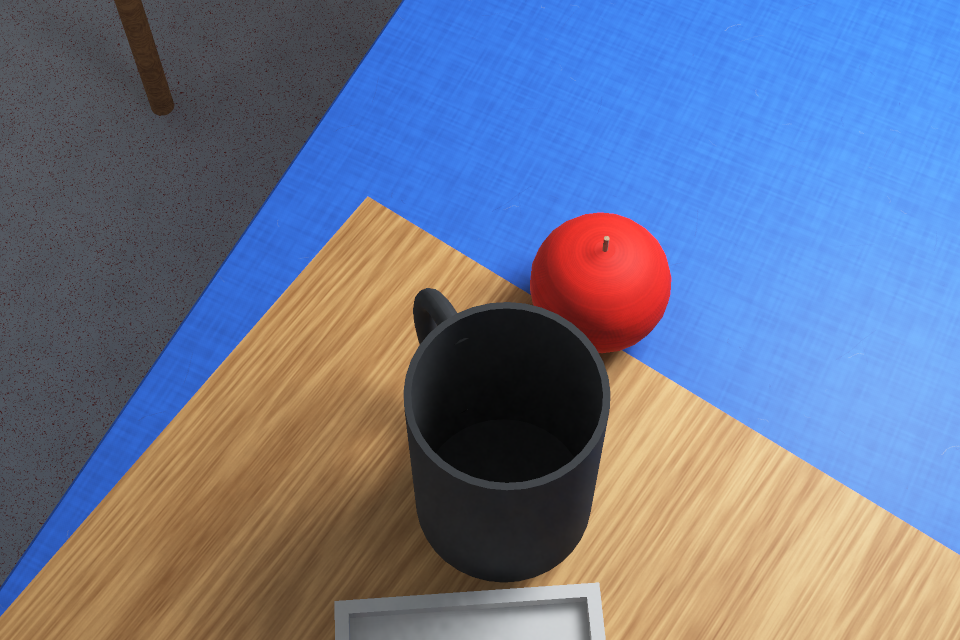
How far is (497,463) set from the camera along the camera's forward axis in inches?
26.49

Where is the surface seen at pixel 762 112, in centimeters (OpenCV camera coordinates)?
(15.1, -11.1, 77.2)

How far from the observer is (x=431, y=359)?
59.1cm

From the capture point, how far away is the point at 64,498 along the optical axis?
0.670m

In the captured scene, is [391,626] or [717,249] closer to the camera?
[391,626]

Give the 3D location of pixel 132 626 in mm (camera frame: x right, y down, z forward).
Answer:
(-155, 136, 641)

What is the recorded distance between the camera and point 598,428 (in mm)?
561

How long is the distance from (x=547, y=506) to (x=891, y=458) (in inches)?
7.75

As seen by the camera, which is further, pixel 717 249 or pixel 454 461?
pixel 717 249

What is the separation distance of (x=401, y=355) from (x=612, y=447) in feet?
0.368

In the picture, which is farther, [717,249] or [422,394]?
[717,249]

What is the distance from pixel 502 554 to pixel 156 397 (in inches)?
7.62

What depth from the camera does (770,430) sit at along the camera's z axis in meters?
0.685

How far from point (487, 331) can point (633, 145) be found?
20.3cm

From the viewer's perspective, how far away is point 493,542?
603 mm

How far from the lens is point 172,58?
178.1 cm

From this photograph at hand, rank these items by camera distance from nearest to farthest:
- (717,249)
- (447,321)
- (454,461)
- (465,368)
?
(447,321) → (465,368) → (454,461) → (717,249)

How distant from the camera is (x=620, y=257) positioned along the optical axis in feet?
2.160

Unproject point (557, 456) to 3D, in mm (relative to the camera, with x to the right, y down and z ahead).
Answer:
(36, 64, 674)

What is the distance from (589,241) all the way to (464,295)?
8.5cm

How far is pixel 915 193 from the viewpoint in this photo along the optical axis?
29.42 inches

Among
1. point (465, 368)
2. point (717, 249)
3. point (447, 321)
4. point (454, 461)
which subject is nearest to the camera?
point (447, 321)

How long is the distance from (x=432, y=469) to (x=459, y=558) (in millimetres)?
87
